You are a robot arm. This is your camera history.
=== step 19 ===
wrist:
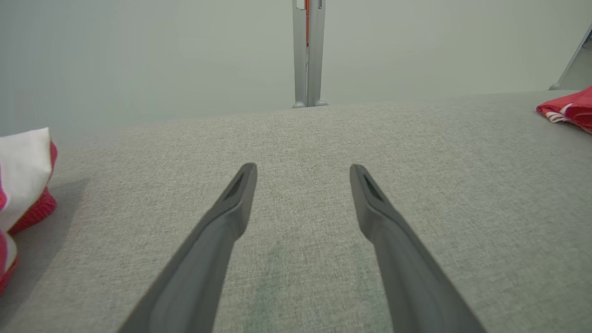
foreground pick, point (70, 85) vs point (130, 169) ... point (130, 169)
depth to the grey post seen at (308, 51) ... 0.57 meters
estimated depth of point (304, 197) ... 0.17 meters
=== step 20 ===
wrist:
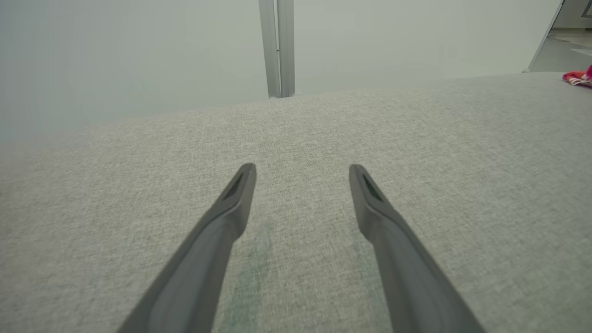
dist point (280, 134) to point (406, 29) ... 0.61 meters
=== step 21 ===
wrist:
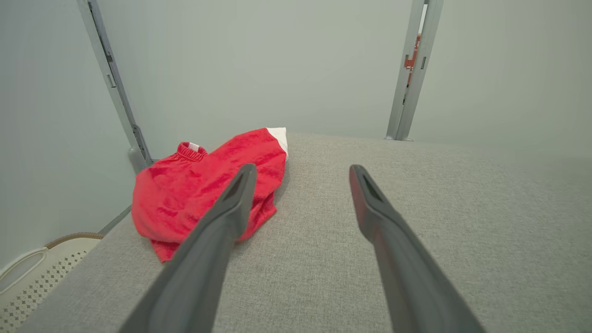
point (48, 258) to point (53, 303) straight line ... 0.46 meters
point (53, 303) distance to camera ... 0.20 meters
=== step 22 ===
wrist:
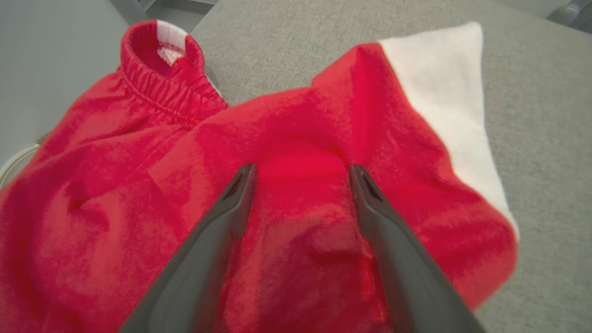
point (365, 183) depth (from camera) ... 0.09 meters
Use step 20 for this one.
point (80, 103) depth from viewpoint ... 0.48 meters
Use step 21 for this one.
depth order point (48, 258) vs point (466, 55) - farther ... point (466, 55)
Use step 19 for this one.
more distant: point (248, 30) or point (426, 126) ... point (248, 30)
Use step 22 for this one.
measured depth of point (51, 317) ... 0.07 meters
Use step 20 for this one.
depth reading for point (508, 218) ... 0.12 meters
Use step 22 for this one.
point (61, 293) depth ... 0.08 meters
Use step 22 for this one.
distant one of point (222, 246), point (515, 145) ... point (515, 145)
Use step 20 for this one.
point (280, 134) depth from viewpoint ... 0.20 meters
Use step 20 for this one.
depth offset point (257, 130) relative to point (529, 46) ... -0.57 meters
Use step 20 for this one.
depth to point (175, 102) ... 0.54 meters
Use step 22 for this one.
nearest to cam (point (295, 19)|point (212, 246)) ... point (212, 246)
